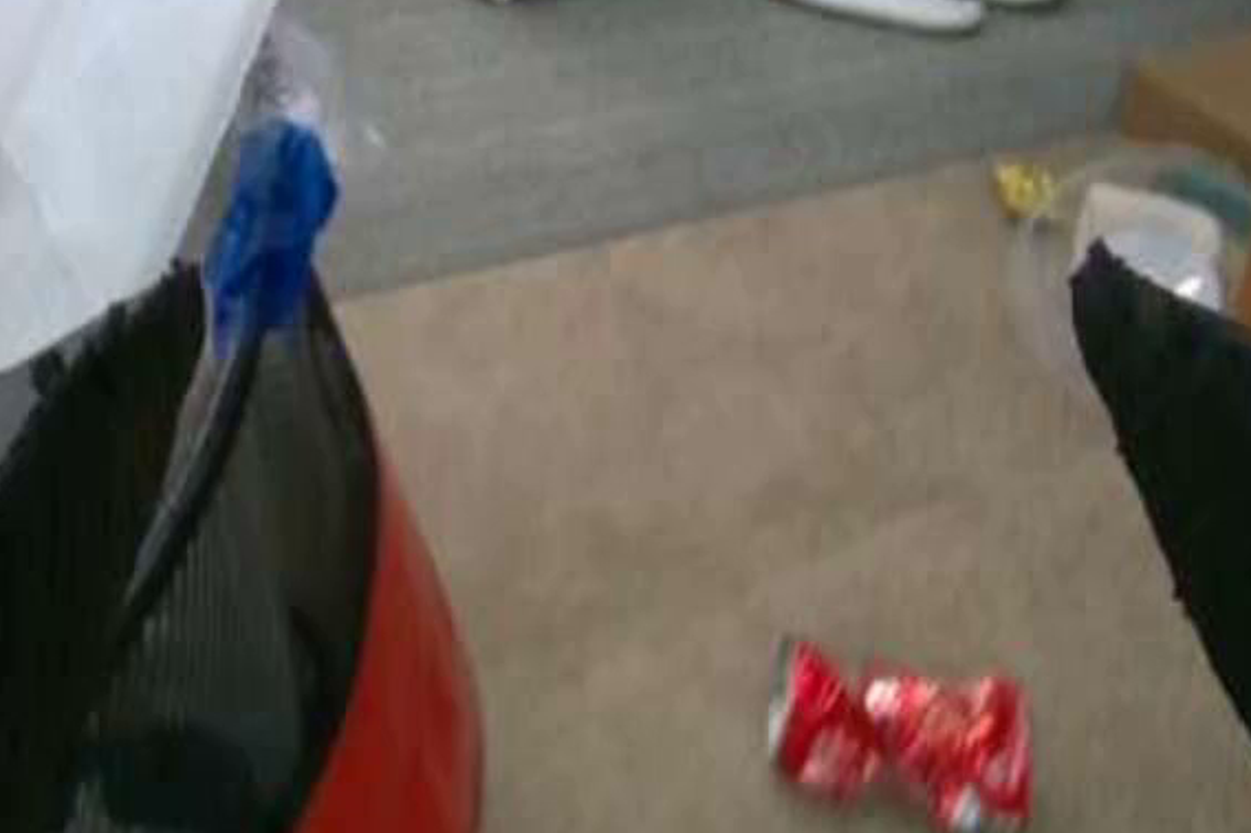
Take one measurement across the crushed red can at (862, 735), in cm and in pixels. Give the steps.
Real size: about 12.7 cm
Opposite edges: (770, 719), (1028, 764)
Size in pixels = sqrt((1028 - 770)^2 + (764 - 719)^2) = 262 px
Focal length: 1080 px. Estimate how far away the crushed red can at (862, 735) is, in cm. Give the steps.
Depth = focal length * real size / size in pixels = 1080 * 12.7 / 262 = 52.4 cm
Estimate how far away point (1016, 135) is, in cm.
104.8
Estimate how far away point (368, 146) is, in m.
1.060
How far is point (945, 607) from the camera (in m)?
0.661
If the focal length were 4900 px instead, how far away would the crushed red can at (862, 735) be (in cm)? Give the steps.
Depth = focal length * real size / size in pixels = 4900 * 12.7 / 262 = 237.5 cm
